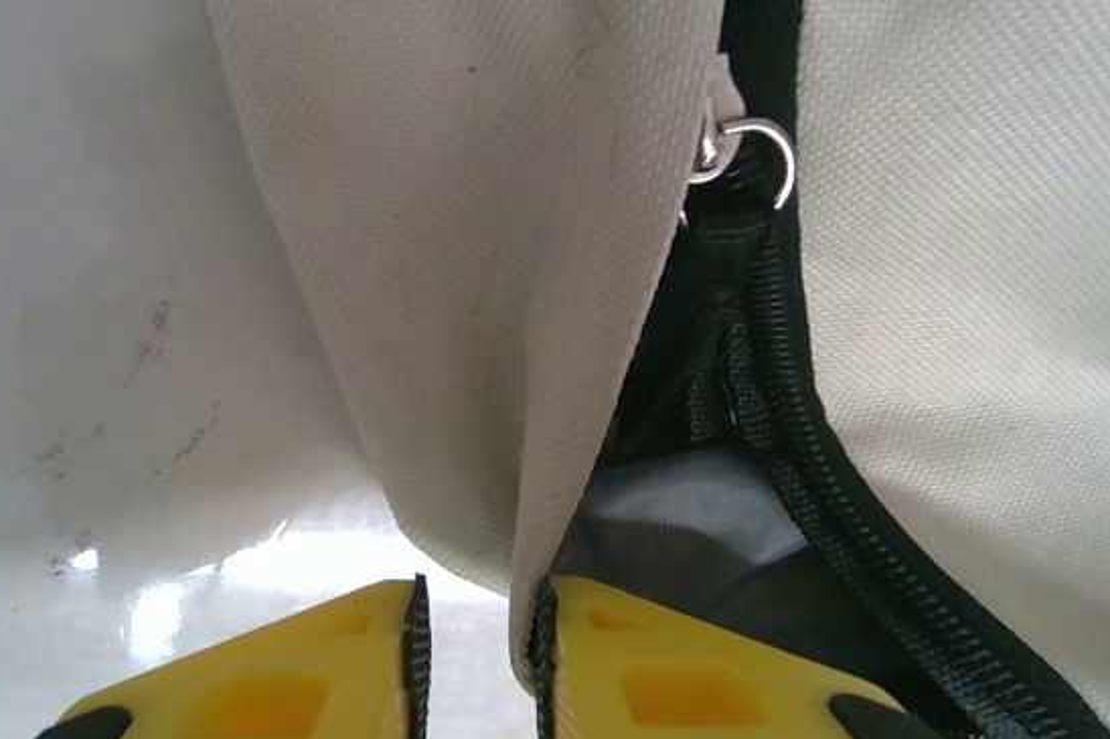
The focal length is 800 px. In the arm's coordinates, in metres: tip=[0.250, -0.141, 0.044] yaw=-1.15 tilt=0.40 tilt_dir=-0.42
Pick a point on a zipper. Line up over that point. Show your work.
Zipper: pixel (784, 446)
Going straight down, the gripper lands at: (450, 562)
Error right in the image ≈ 0.039 m
Error up in the image ≈ 0.016 m
Image right, in the arm's axes = (cos(yaw), sin(yaw)) = (cos(-1.15), sin(-1.15)) = (0.408, -0.913)
Image up, in the arm's axes = (-sin(yaw), cos(yaw)) = (0.913, 0.408)
Move = error right × image right + error up × image up = 0.039 × (0.408, -0.913) + 0.016 × (0.913, 0.408) = (0.031, -0.029) m
New position = tip + move = (0.250, -0.141) + (0.031, -0.029) = (0.281, -0.170) m
Distance to move = √(0.031² + (-0.029)²) = 0.042 m
Already lined up (within 0.02 m)? 0.042 ≥ 0.02, so no
